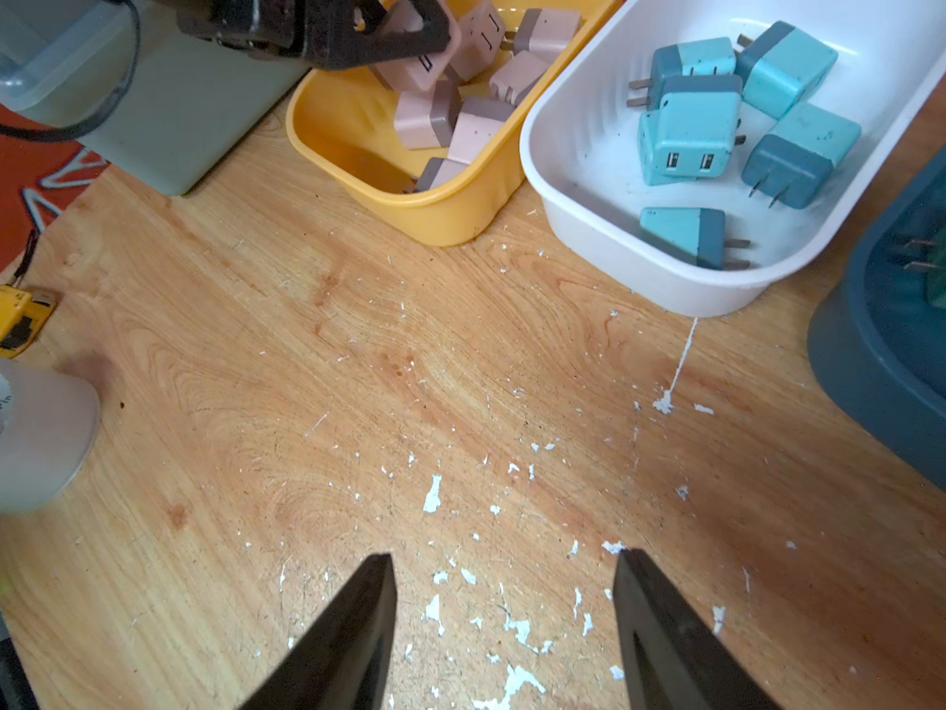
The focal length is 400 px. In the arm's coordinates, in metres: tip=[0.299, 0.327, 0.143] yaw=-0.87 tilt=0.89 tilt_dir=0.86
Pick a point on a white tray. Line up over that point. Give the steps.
White tray: at (900, 42)
Spot straight below the gripper: (552, 551)
Gap right in the image: about 0.231 m
Gap up in the image: about 0.272 m
Image right, in the arm's axes = (cos(yaw), sin(yaw)) = (cos(-0.87), sin(-0.87)) = (0.645, -0.764)
Image up, in the arm's axes = (-sin(yaw), cos(yaw)) = (0.764, 0.645)
Move = gap right * image right + gap up * image up = 0.231 * (0.645, -0.764) + 0.272 * (0.764, 0.645) = (0.357, -0.001) m
Goal = tip + move = (0.299, 0.327) + (0.357, -0.001) = (0.656, 0.326) m
Distance to move = sqrt(0.357^2 + (-0.001)^2) = 0.357 m
Lined up before the move (within 0.02 m)? 0.357 >= 0.02, so no
